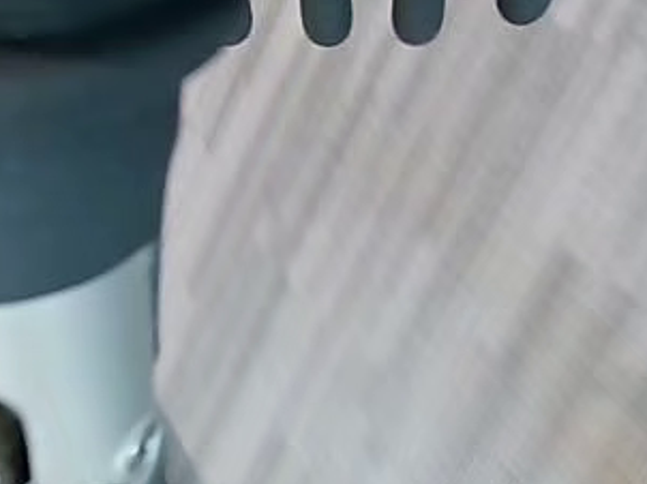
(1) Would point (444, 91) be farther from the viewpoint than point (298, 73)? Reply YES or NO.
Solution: NO
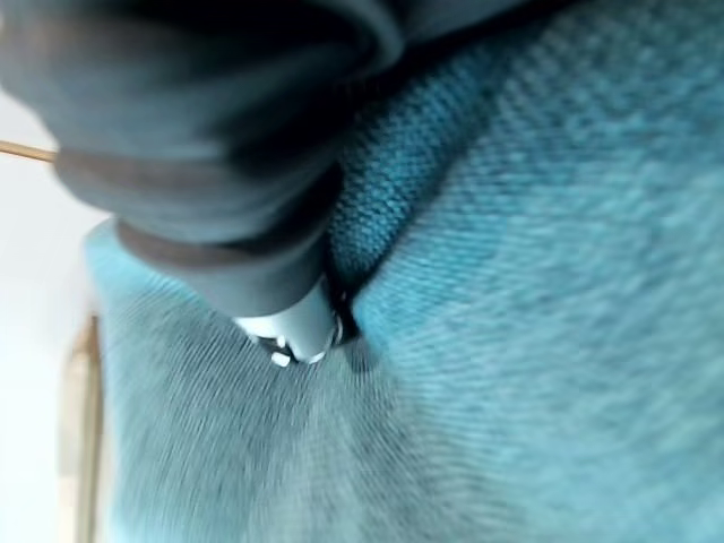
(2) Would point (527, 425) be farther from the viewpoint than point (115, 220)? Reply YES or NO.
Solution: NO
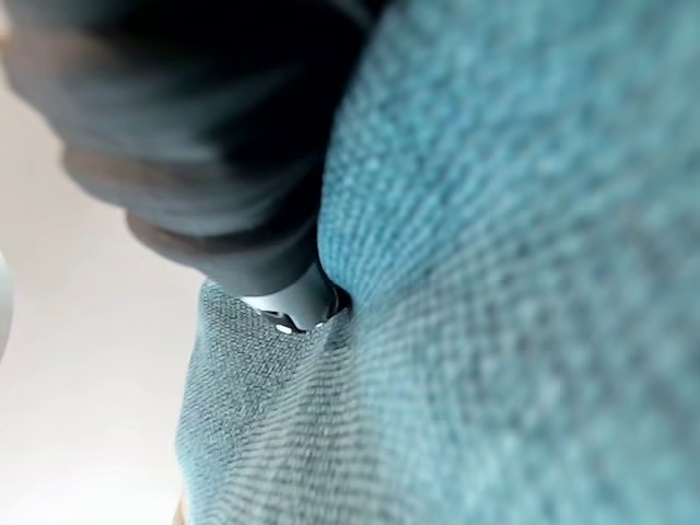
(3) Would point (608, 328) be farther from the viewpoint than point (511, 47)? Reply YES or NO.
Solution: YES
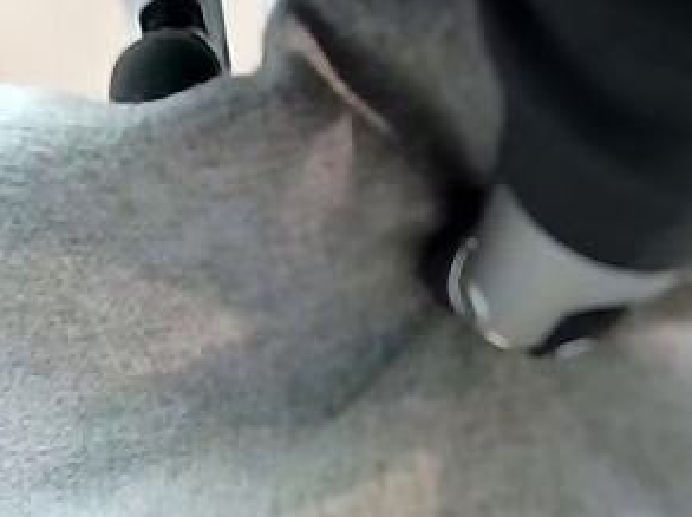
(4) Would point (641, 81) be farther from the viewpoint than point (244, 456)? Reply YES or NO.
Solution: NO
